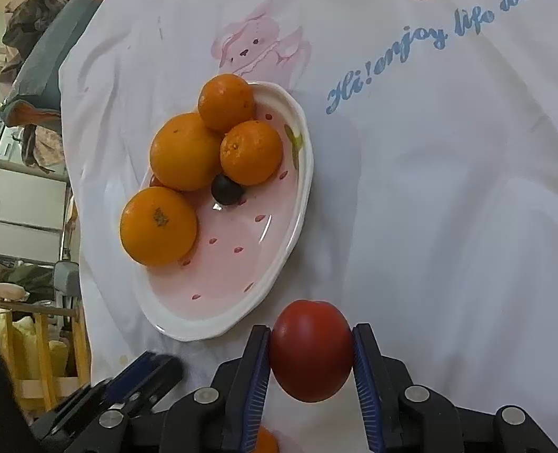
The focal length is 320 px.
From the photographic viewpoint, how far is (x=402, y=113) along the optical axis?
159 millimetres

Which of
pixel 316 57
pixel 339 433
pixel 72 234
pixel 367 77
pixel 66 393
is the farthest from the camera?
pixel 72 234

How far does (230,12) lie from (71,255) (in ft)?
7.591

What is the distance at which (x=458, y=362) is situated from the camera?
0.114m

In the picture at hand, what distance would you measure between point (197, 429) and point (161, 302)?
195mm

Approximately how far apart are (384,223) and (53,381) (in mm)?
1744

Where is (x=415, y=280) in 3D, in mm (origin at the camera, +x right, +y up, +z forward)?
(61, -24, 137)

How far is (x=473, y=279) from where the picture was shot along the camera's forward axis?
0.398 ft

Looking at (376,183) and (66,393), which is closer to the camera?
(376,183)

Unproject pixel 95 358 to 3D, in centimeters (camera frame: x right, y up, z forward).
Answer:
(-20.9, -14.0, 29.8)

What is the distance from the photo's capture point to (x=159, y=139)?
0.777 ft

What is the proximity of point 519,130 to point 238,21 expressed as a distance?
287 mm

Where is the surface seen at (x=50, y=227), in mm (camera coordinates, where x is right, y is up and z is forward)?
(-1820, 32, 2117)

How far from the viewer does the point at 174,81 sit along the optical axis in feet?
1.035

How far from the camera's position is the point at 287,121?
0.209m

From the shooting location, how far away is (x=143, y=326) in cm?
26.8

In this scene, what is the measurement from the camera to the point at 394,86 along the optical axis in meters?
0.165

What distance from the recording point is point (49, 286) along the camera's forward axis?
187.9cm

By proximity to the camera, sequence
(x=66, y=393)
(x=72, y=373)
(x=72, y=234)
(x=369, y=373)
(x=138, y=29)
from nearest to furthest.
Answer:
(x=369, y=373)
(x=138, y=29)
(x=66, y=393)
(x=72, y=373)
(x=72, y=234)

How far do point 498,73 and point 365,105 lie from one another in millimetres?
81

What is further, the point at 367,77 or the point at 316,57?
the point at 316,57

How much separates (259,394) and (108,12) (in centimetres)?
74.1

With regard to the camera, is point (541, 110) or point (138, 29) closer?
point (541, 110)
